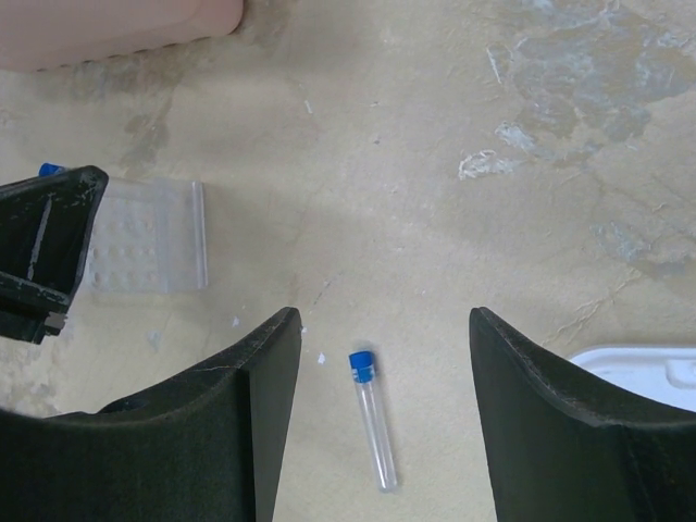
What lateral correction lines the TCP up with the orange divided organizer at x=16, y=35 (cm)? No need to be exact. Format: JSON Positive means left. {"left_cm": 24}
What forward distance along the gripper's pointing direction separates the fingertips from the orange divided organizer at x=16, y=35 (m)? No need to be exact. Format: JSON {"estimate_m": 0.22}
